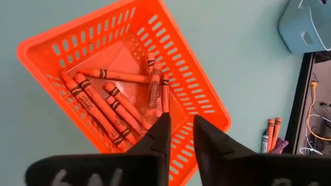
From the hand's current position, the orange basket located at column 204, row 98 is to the right.
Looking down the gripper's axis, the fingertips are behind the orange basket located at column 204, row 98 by 6.9 cm.
